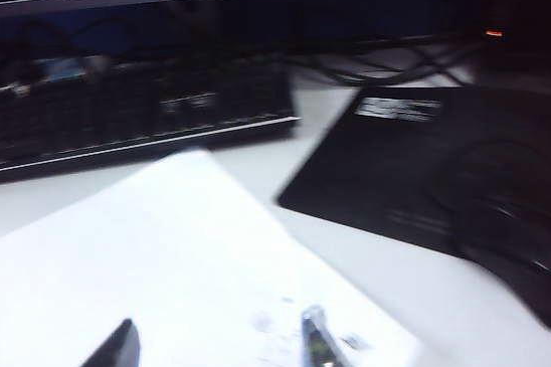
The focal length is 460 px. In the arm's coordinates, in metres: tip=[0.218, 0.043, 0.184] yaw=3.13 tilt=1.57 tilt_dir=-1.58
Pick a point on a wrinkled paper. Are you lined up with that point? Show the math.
Wrinkled paper: pixel (164, 247)
Where the gripper would land, going straight down: below the image
Error right in the image ≈ -0.099 m
Error up in the image ≈ 0.200 m
Image right, in the arm's axes = (cos(yaw), sin(yaw)) = (cos(3.13), sin(3.13)) = (-1.000, 0.012)
Image up, in the arm's axes = (-sin(yaw), cos(yaw)) = (-0.012, -1.000)
Move = error right * image right + error up * image up = -0.099 * (-1.000, 0.012) + 0.200 * (-0.012, -1.000) = (0.097, -0.201) m
Goal = tip + move = (0.218, 0.043) + (0.097, -0.201) = (0.315, -0.158) m
Distance to move = sqrt(0.097^2 + (-0.201)^2) = 0.223 m
Lined up (within 0.02 m)? 0.223 >= 0.02, so no
